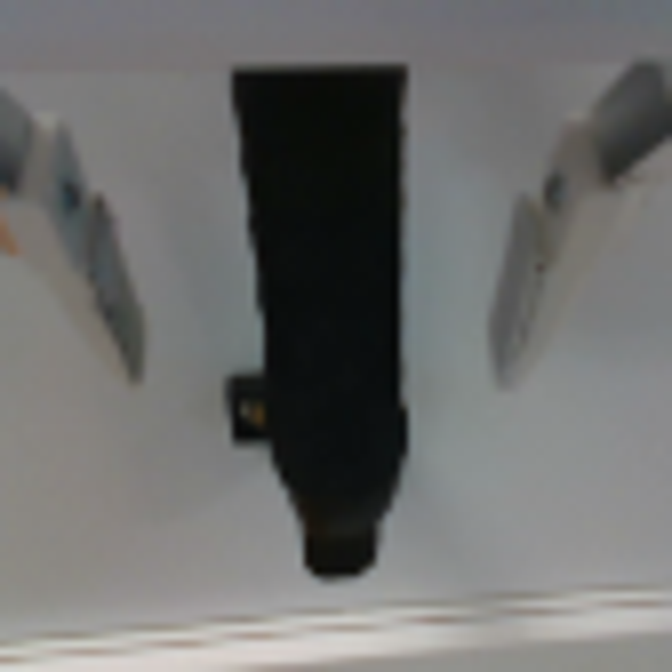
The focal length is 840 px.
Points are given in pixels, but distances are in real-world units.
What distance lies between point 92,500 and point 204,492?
3.6 cm

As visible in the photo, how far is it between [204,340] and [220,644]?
13.0 centimetres

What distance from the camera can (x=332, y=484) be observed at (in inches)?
7.21

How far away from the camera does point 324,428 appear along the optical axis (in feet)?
0.572

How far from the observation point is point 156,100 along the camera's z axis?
0.209 m

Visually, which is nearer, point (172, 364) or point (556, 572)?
point (172, 364)

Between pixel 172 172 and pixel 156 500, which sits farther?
pixel 156 500

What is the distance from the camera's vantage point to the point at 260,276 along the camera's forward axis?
16.2 centimetres

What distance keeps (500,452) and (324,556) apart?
0.099m

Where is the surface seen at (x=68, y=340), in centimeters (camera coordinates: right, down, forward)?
(-7.9, 0.1, 24.3)

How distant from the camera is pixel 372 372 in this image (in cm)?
16.8

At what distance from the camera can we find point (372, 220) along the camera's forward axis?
0.498 feet

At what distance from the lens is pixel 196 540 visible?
29.1 centimetres

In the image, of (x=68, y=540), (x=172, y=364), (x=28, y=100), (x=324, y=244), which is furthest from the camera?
(x=68, y=540)

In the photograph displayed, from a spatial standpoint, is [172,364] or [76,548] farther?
[76,548]

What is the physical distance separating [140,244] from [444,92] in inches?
3.53

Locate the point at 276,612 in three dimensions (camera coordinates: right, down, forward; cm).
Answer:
(-2.5, 10.2, 31.3)

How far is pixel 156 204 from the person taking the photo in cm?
22.2

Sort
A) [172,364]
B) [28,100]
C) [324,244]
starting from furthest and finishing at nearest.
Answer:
[172,364] → [28,100] → [324,244]

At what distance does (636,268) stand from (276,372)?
0.421 feet

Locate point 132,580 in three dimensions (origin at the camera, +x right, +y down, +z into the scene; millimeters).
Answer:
(-75, 86, 298)

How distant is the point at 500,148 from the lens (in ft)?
0.726

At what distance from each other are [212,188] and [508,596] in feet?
0.639
